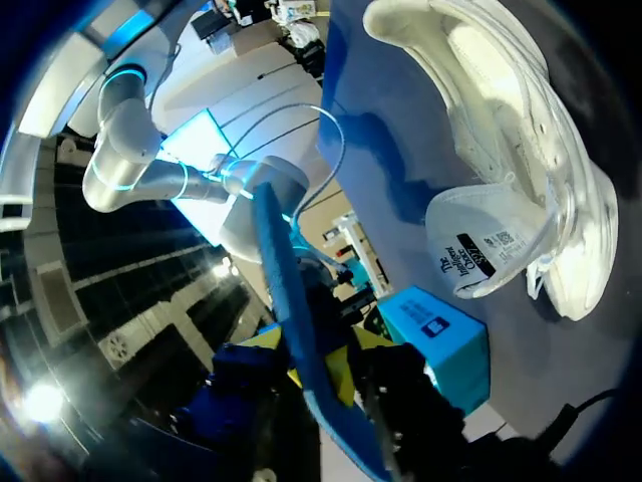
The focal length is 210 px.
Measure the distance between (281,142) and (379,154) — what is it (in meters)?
1.850

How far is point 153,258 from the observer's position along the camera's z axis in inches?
135.72

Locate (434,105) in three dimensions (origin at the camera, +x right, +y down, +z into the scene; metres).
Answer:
(0.146, -0.177, 0.195)

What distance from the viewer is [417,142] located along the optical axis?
277mm

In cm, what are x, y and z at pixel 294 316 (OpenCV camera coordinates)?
(-1.1, 3.1, 8.8)

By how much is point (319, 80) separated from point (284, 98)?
459 millimetres

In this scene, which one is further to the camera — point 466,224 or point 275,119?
point 275,119

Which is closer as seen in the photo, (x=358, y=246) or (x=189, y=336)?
(x=358, y=246)

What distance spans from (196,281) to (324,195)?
12.787 ft

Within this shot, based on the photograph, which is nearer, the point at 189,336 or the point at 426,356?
the point at 426,356

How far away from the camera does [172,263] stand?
152.95 inches

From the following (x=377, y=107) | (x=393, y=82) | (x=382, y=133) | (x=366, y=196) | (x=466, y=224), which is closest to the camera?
(x=466, y=224)

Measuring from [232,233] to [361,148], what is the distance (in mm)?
378

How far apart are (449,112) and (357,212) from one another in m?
0.793

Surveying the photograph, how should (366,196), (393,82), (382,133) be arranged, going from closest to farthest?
1. (393,82)
2. (382,133)
3. (366,196)

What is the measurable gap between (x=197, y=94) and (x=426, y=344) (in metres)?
3.019

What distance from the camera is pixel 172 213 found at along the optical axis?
4490 millimetres

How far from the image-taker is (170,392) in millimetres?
2292

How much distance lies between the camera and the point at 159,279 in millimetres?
3391

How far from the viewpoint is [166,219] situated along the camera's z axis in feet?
13.851

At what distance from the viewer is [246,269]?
91.56 inches

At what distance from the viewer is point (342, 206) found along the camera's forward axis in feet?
7.431

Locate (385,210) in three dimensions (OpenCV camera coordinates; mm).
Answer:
(188, -101, 575)
